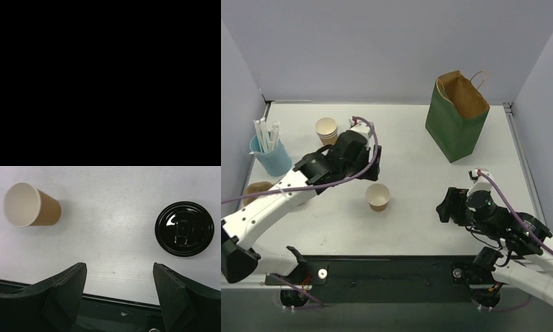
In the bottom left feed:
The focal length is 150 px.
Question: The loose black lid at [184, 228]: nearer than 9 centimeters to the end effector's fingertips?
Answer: no

